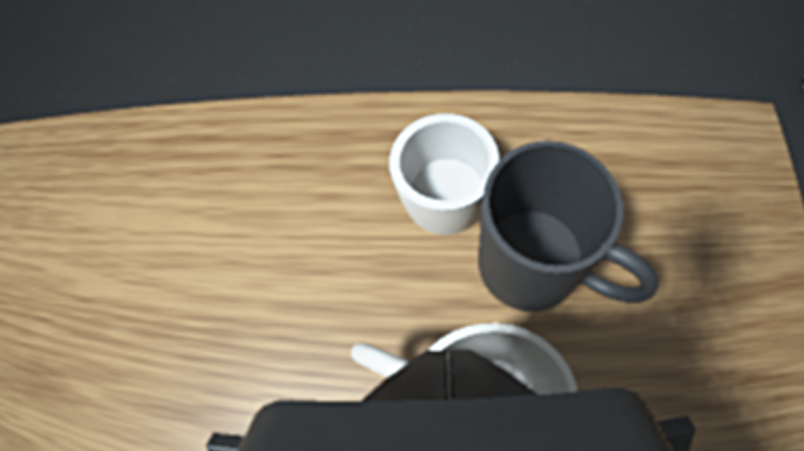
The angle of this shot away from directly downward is 23°.
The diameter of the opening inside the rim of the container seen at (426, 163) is 5.3 cm.
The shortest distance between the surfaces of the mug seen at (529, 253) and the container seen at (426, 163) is 0.5 cm.
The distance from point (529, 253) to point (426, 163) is 9.1 cm.
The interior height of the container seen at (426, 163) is 4.3 cm.
